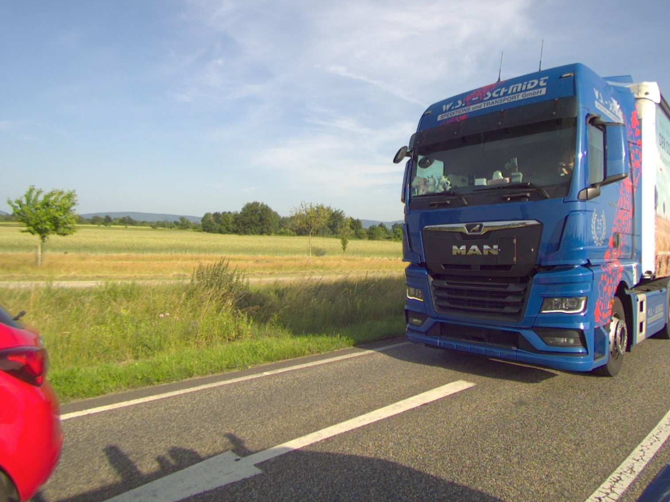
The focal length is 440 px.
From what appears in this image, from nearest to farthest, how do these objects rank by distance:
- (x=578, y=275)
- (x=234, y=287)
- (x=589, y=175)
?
1. (x=578, y=275)
2. (x=589, y=175)
3. (x=234, y=287)

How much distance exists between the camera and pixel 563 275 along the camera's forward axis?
15.7ft

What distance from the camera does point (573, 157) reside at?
16.7 feet

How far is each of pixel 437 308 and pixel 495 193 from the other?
1601mm

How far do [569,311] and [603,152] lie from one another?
1.80 meters

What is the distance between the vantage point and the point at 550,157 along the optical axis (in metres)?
6.87

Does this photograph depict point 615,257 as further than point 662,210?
No

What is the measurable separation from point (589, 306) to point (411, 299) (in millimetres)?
2179

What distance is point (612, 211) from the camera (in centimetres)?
517

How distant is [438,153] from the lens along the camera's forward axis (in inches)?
266

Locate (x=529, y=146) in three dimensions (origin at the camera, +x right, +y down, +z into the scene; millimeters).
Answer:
(3054, -1580, 6932)

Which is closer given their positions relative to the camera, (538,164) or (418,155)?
(418,155)

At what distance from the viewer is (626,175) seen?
5.74 meters

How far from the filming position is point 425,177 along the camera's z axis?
620cm

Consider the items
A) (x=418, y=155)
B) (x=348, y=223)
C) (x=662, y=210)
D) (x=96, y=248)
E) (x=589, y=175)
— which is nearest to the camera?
(x=589, y=175)

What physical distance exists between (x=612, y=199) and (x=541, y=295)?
1424 mm

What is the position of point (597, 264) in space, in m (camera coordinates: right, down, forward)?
(2.91, 0.14, 4.94)

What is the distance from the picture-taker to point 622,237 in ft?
18.5

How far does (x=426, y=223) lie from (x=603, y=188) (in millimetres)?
2069

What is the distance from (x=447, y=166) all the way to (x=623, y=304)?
3.07 meters

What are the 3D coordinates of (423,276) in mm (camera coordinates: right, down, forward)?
(1204, 331, 6029)

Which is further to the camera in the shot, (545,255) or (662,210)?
(662,210)

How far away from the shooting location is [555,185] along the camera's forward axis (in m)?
4.84
